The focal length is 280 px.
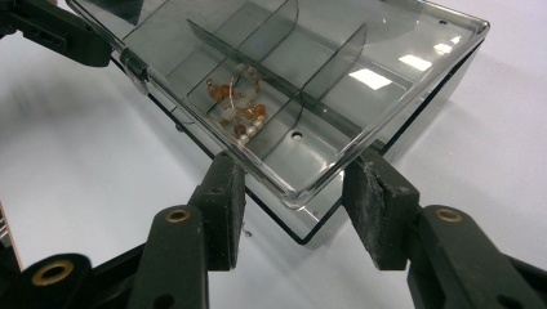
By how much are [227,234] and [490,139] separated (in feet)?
0.49

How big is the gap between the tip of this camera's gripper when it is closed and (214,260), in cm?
5.2

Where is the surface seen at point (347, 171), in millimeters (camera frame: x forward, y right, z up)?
(98, 26, -6)

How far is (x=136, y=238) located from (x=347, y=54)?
0.580ft

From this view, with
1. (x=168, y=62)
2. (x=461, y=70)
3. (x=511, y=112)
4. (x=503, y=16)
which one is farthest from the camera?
(x=168, y=62)

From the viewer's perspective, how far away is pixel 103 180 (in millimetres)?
202

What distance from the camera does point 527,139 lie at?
14.2 centimetres

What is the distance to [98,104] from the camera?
0.24 m

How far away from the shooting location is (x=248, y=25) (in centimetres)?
22.7

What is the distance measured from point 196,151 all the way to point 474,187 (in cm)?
16.3

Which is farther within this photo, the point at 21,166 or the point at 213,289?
the point at 21,166

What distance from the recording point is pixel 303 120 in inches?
6.94

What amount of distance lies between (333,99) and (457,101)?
70 millimetres

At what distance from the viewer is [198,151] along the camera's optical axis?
19.2cm

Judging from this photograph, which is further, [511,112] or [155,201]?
[155,201]

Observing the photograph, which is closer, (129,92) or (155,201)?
(155,201)

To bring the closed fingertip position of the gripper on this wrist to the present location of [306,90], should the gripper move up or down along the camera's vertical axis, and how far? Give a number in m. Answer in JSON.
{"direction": "up", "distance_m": 0.044}

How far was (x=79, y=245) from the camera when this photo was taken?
18.5 cm

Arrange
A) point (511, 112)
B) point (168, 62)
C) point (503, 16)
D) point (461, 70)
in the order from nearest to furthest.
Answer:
point (461, 70) → point (511, 112) → point (503, 16) → point (168, 62)

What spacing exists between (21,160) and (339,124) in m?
0.26

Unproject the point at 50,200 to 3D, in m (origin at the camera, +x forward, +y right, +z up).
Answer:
(0.208, -0.166, -0.034)

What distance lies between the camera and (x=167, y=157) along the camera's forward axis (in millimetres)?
197

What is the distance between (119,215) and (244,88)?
0.12 metres

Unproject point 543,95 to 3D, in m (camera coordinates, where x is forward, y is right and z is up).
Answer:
(0.149, 0.144, 0.031)

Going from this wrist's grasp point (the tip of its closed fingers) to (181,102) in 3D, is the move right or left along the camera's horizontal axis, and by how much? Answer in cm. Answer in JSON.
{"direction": "left", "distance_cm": 4.6}

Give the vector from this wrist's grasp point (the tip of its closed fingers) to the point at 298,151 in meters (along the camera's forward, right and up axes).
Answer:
(0.058, 0.007, 0.008)

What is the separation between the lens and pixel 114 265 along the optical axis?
0.06 meters
